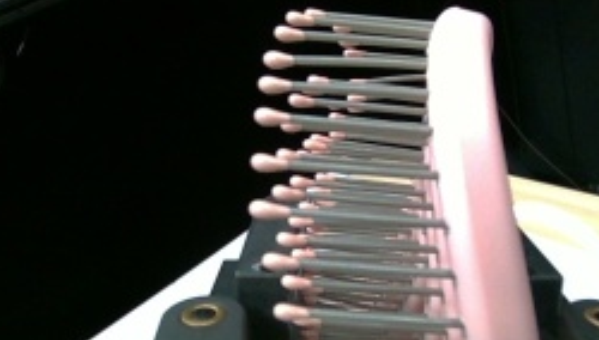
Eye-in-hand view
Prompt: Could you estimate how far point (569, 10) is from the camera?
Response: Around 118.3 cm.

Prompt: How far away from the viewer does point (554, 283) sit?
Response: The depth is 7.1 cm.

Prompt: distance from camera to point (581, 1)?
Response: Maybe 115.6 cm.

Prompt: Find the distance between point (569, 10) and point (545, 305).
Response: The distance is about 131.5 cm.

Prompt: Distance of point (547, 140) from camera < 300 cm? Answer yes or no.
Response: yes

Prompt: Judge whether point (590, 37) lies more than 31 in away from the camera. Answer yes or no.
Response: yes

